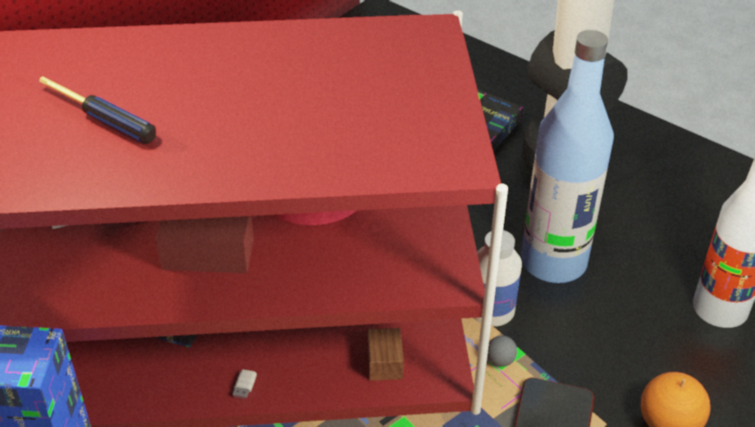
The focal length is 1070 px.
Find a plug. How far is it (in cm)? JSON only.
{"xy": [244, 383], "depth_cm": 106.2}
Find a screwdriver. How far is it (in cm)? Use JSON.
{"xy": [110, 115], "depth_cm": 90.1}
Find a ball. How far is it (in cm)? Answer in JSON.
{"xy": [501, 350], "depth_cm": 108.9}
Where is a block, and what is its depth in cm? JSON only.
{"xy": [206, 244], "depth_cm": 96.3}
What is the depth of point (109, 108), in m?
0.906
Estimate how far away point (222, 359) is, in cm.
109.3
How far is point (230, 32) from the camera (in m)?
1.023
